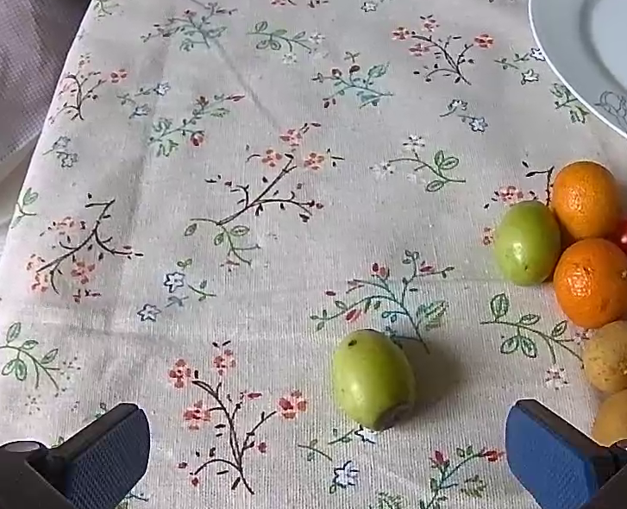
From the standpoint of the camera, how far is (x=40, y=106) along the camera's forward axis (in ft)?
1.87

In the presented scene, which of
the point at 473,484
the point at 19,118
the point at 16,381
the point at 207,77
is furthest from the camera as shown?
the point at 19,118

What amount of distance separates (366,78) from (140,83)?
0.12m

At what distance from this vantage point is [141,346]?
0.25 m

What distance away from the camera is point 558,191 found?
0.796 ft

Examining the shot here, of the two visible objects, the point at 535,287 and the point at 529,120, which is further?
the point at 529,120

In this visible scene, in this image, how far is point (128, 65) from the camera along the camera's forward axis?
349mm

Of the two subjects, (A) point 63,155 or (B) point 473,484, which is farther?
(A) point 63,155

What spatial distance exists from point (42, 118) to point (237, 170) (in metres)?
0.38

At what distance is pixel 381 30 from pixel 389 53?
0.073ft

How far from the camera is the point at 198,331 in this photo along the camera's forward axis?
0.833 ft

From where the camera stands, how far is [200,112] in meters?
0.32

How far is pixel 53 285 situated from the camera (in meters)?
0.27

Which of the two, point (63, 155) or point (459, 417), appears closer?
point (459, 417)

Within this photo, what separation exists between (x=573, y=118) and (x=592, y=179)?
2.73 inches

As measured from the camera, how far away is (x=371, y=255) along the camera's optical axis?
26.3 cm

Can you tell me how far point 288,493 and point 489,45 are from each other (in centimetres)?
24.8

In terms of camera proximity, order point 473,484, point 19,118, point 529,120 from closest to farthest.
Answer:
1. point 473,484
2. point 529,120
3. point 19,118

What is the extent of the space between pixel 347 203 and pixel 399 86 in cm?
7.6

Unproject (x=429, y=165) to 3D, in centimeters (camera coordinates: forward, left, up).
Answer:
(28.7, -5.2, 4.1)

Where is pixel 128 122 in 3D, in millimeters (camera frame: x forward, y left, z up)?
(324, 98, 69)

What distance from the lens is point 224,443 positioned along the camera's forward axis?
22.8cm

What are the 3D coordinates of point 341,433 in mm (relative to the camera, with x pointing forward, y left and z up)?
(225, -10, -64)
